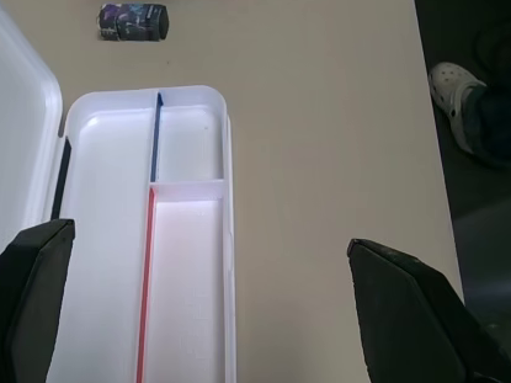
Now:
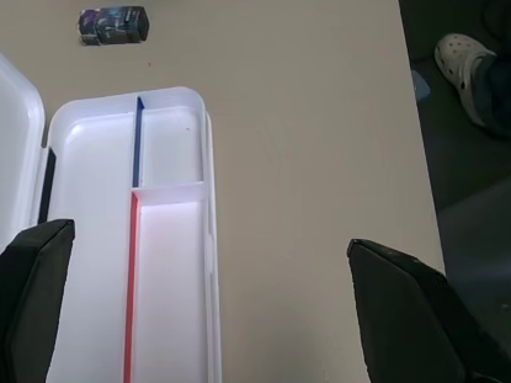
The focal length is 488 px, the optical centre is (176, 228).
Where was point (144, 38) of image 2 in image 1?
[164, 37]
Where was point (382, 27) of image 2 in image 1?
[402, 42]
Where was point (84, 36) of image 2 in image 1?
[103, 30]
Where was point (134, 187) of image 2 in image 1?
[152, 182]
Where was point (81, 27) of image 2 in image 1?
[101, 21]
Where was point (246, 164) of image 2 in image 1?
[265, 166]
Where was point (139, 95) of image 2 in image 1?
[159, 91]
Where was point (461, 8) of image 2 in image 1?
[454, 38]
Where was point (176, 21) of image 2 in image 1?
[197, 22]
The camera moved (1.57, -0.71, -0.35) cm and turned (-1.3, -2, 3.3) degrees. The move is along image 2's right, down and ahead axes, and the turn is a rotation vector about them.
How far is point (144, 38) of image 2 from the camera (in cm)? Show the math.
Match in image 1: (164, 37)
Lens distortion: small
Without the rotation = (164, 37) rotated by (1.3, 2, -3.3) degrees = (170, 25)
Parallax in x = 170 − 144 = 26 px
Pixels from centre = 170 − 176 = -6 px
Depth = (focal length × move right − pixels from centre × move ahead) ÷ parallax = (488 × 1.57 − (-6) × (-0.35)) ÷ 26 = (766.16 − 2.1) ÷ 26 = 764.06 ÷ 26 = 29.4 cm
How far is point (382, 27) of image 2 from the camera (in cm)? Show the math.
Match in image 1: (402, 42)
Lens distortion: small
Without the rotation = (402, 42) rotated by (1.3, 2, -3.3) degrees = (413, 12)
Parallax in x = 413 − 382 = 31 px
Pixels from centre = 413 − 176 = 237 px
Depth = (focal length × move right − pixels from centre × move ahead) ÷ parallax = (488 × 1.57 − 237 × (-0.35)) ÷ 31 = (766.16 − (-82.95)) ÷ 31 = 849.11 ÷ 31 = 27.4 cm
